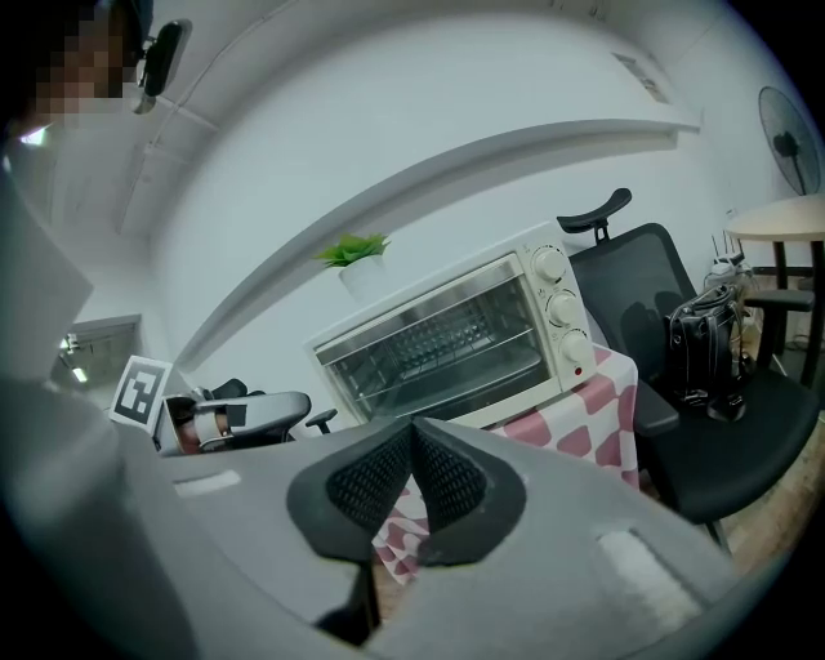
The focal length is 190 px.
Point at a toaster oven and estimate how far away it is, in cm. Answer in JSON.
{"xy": [487, 338], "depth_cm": 47.5}
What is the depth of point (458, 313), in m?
0.493
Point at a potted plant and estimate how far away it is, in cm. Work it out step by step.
Position in the image: (359, 259)
Edge pixels: (341, 237), (384, 281)
Span in the image = √((384 − 341)² + (281 − 237)²) = 62 px
Actual span ≈ 11.9 cm
Depth = focal length × actual span ÷ span in the image = 190 × 11.9 ÷ 62 = 36.5 cm
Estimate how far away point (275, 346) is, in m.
1.087
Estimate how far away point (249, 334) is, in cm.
112.9
